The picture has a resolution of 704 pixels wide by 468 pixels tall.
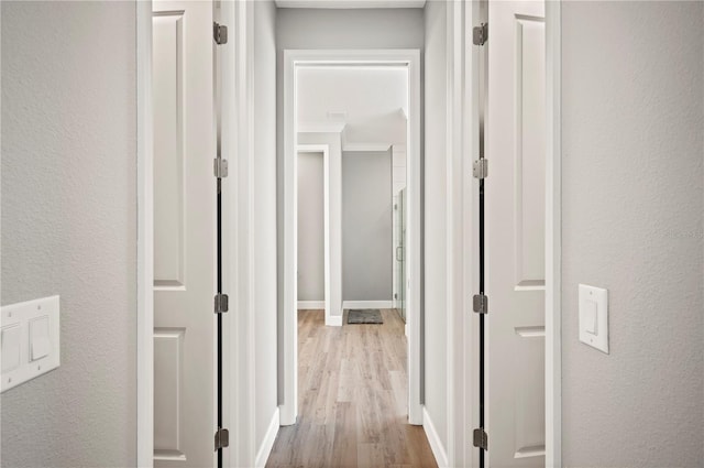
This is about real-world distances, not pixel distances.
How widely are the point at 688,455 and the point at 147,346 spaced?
3.37 feet

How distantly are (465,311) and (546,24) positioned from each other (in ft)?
4.13

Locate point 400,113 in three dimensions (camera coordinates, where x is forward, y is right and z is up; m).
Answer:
(5.63, 0.59, 1.44)

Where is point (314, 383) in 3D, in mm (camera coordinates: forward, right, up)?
(3910, -315, -1243)

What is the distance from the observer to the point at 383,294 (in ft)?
25.6

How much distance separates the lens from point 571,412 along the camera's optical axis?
1.00 metres

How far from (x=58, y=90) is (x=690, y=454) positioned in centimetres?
115

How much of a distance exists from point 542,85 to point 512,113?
0.63ft

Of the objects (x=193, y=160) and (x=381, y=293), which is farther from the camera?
(x=381, y=293)

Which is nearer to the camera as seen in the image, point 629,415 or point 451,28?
point 629,415

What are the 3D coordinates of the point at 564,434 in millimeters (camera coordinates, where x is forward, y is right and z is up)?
(1025, 464, -436)

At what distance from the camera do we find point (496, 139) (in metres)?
2.04

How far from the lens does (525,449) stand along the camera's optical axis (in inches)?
83.1

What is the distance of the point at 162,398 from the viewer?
2076mm

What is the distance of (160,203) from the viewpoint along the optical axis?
6.73ft

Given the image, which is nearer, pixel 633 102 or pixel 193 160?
pixel 633 102

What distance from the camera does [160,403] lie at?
6.82 feet

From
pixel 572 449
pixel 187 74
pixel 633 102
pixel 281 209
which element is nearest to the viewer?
pixel 633 102

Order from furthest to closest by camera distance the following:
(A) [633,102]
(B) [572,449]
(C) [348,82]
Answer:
(C) [348,82]
(B) [572,449]
(A) [633,102]

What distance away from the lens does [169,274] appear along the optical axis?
2.05 metres

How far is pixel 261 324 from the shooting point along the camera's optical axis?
7.98 ft

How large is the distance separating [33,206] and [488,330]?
5.76ft

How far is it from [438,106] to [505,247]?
3.01 feet
